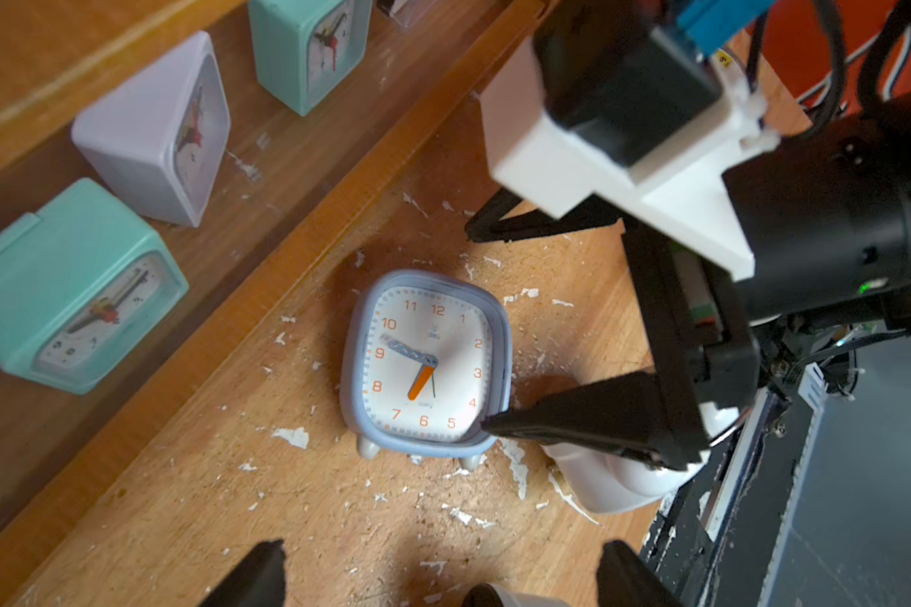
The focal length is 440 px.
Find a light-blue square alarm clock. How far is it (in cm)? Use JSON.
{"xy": [64, 289], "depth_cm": 14.1}
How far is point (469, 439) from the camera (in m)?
0.242
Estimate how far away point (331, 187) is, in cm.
26.5
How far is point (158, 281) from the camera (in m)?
0.178
